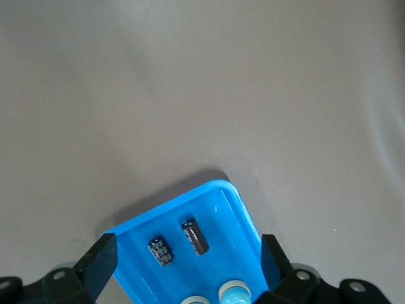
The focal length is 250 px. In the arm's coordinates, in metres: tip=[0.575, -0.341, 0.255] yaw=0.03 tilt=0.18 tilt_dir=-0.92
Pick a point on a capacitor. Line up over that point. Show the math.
Capacitor: at (195, 235)
Where the gripper would land: (182, 155)
Error right in the image ~ 0.017 m
Error up in the image ~ -0.139 m
Image right, in the arm's axes = (cos(yaw), sin(yaw)) = (cos(0.03), sin(0.03)) = (1.000, 0.030)
Image up, in the arm's axes = (-sin(yaw), cos(yaw)) = (-0.030, 1.000)
Move = error right * image right + error up * image up = 0.017 * (1.000, 0.030) + (-0.139) * (-0.030, 1.000) = (0.021, -0.138) m
Goal = tip + move = (0.575, -0.341) + (0.021, -0.138) = (0.596, -0.479) m
Length of the move = sqrt(0.021**2 + (-0.138)**2) = 0.140 m
Lined up already (within 0.02 m)? 0.140 >= 0.02, so no
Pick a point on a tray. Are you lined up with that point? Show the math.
Tray: at (244, 213)
Where the gripper would land: (182, 155)
Error right in the image ~ 0.103 m
Error up in the image ~ -0.100 m
Image right, in the arm's axes = (cos(yaw), sin(yaw)) = (cos(0.03), sin(0.03)) = (1.000, 0.030)
Image up, in the arm's axes = (-sin(yaw), cos(yaw)) = (-0.030, 1.000)
Move = error right * image right + error up * image up = 0.103 * (1.000, 0.030) + (-0.100) * (-0.030, 1.000) = (0.106, -0.097) m
Goal = tip + move = (0.575, -0.341) + (0.106, -0.097) = (0.681, -0.438) m
Length of the move = sqrt(0.106**2 + (-0.097)**2) = 0.144 m
Lined up (within 0.02 m)? 0.144 >= 0.02, so no
